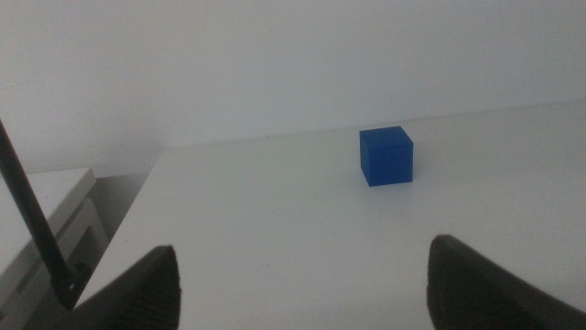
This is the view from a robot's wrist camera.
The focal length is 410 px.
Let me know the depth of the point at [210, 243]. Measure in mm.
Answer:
435 mm
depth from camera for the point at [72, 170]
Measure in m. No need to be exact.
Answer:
0.64 m
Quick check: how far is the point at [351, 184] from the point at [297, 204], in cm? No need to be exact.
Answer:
7 cm
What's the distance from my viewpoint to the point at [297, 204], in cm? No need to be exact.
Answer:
48 cm
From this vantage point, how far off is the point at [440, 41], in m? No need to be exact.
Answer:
0.59 m
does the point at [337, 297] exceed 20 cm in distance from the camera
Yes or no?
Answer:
yes
